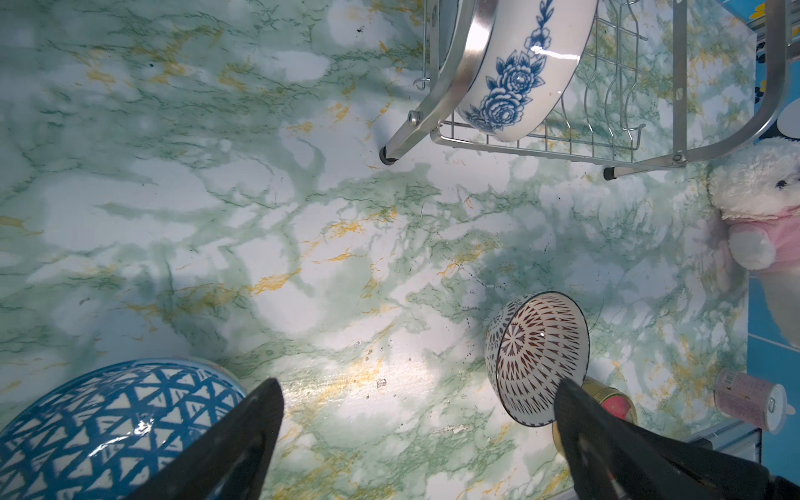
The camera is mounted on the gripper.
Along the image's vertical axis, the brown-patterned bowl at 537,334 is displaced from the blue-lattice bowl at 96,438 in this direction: up.
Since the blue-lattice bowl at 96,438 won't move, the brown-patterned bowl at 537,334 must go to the left in the image to meet it.
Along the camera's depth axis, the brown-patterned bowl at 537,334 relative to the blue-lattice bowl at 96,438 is farther.
